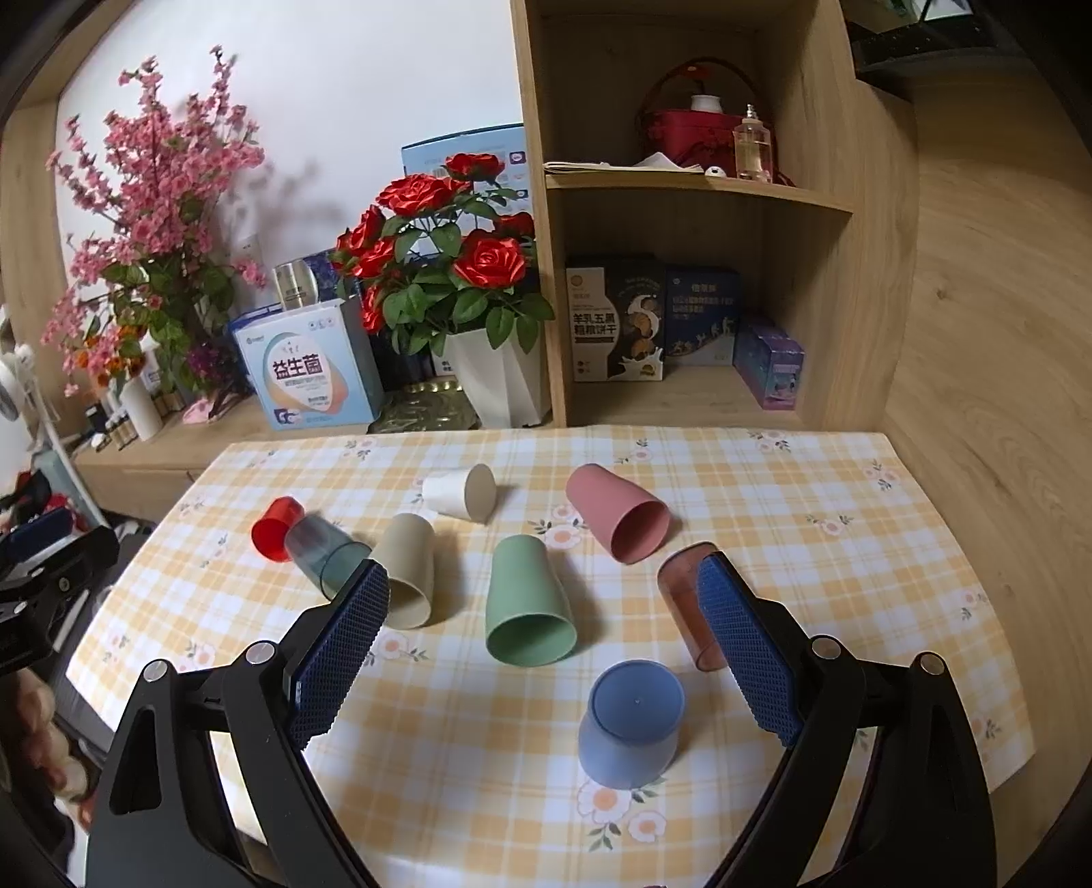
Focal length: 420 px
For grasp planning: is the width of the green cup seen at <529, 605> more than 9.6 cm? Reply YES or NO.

NO

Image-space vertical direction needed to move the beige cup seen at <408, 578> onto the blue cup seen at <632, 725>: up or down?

down

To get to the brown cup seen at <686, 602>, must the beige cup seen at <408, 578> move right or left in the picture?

right

